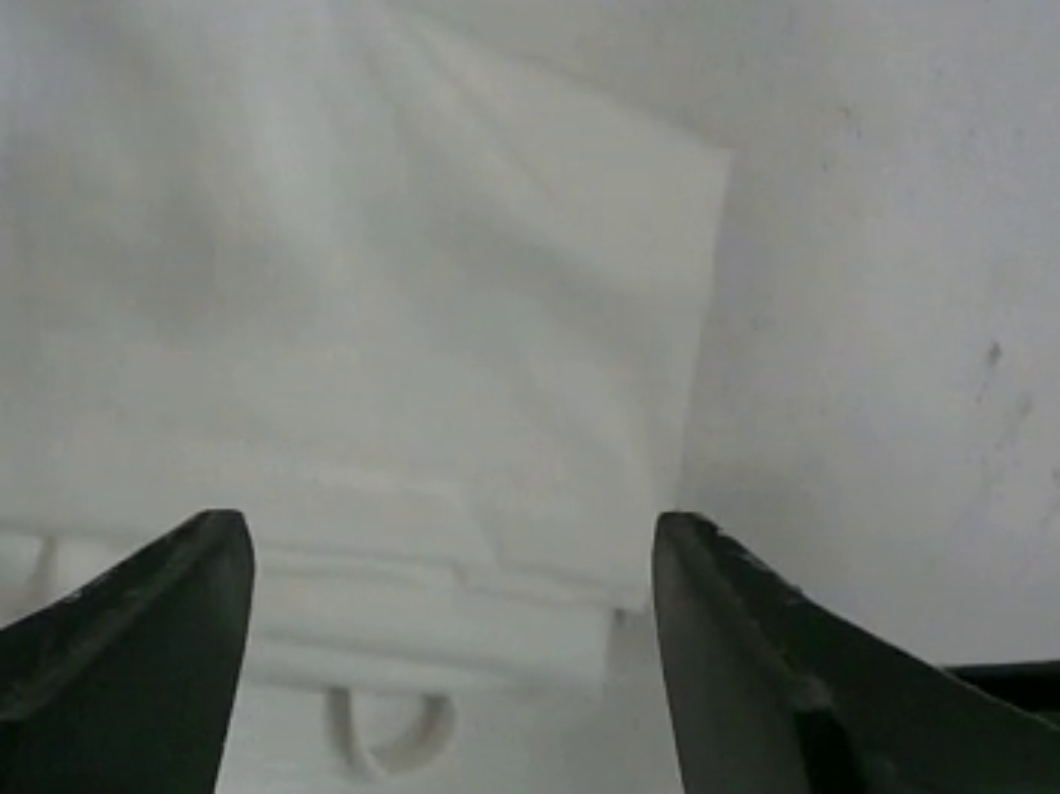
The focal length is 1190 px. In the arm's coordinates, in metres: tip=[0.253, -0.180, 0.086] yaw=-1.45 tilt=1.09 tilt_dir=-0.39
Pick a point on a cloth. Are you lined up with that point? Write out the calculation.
Cloth: at (92, 222)
Spot straight below the gripper: (163, 508)
Gap right in the picture ≈ -0.014 m
Gap up in the picture ≈ 0.047 m
Picture right, in the arm's axes = (cos(yaw), sin(yaw)) = (cos(-1.45), sin(-1.45)) = (0.121, -0.993)
Picture up, in the arm's axes = (-sin(yaw), cos(yaw)) = (0.993, 0.121)
Move = gap right · picture right + gap up · picture up = -0.014 · (0.121, -0.993) + 0.047 · (0.993, 0.121) = (0.045, 0.020) m
Goal = tip + move = (0.253, -0.180) + (0.045, 0.020) = (0.298, -0.160) m
Distance to move = √(0.045² + 0.020²) = 0.049 m
Lined up (within 0.02 m)? 0.049 ≥ 0.02, so no
